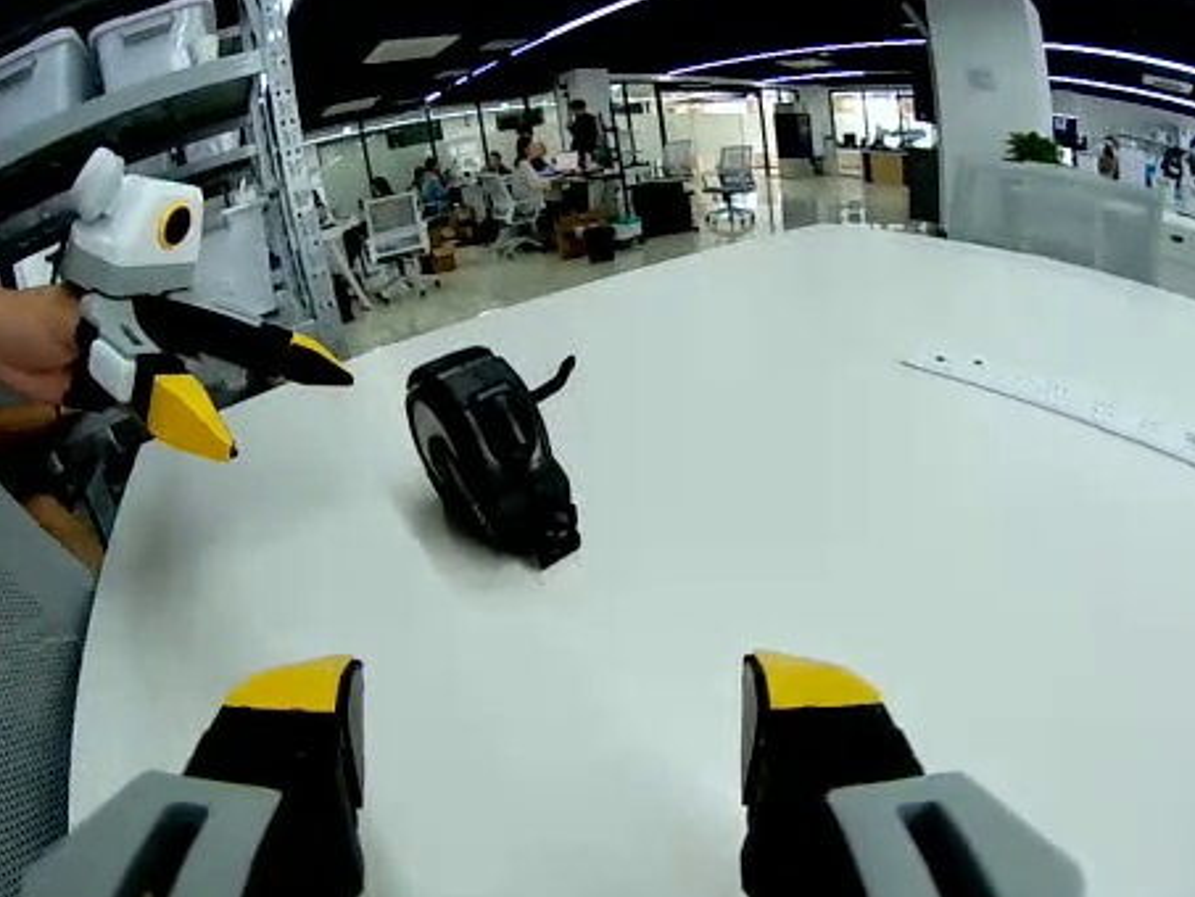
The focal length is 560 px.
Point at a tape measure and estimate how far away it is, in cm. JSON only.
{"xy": [486, 444], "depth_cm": 23.8}
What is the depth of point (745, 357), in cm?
42.3
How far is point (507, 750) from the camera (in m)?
0.16
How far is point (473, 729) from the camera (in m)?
0.17
